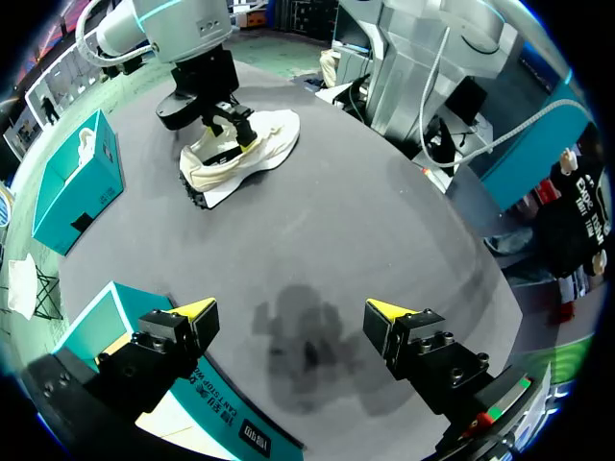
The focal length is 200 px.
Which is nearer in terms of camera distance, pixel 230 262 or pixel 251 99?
pixel 230 262

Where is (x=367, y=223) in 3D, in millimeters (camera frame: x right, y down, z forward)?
(127, -13, 372)

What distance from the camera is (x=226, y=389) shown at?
21.9 centimetres

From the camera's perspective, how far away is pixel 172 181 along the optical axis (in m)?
0.379

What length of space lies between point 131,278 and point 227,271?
0.701 ft

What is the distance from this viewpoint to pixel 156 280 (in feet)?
0.963

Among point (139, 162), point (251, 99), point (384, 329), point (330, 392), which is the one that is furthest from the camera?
point (251, 99)

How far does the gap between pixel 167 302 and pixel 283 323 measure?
199 millimetres

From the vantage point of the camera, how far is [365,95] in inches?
37.64

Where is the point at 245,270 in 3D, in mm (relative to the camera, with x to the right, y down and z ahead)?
(-90, 66, 320)

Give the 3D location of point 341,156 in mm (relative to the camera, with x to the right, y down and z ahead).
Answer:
(93, -169, 438)

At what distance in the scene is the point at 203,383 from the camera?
18.6 cm

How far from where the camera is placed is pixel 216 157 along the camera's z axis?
0.354 metres

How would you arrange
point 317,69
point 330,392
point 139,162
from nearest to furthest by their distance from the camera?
point 330,392 → point 139,162 → point 317,69

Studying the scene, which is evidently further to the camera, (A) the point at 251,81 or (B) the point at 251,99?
(A) the point at 251,81

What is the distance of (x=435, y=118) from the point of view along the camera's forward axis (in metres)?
0.787

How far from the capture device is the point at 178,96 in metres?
0.190

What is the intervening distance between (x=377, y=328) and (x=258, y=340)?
0.245 metres

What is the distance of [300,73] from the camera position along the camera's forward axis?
1900 mm

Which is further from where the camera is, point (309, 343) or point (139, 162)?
point (139, 162)

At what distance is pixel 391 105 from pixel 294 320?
2.663ft

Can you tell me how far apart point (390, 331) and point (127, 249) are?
1.520 feet

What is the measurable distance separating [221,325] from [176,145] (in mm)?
445
